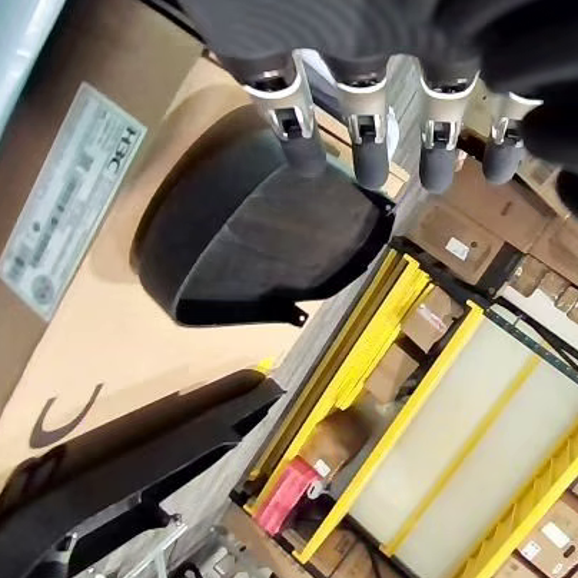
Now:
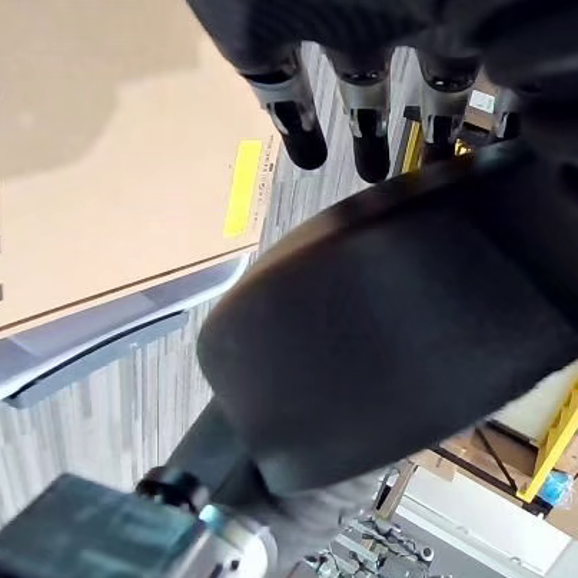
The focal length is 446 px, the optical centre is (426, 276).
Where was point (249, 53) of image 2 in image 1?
on the gripper
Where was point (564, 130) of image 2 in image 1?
on the gripper
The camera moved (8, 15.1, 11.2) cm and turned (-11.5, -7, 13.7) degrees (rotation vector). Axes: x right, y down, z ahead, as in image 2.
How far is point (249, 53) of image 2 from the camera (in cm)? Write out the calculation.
In image 1: it moves with the camera, so can't triangulate
Depth ≈ 10.3 cm
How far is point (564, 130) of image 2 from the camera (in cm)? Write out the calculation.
In image 1: it moves with the camera, so can't triangulate
Depth ≈ 7.0 cm
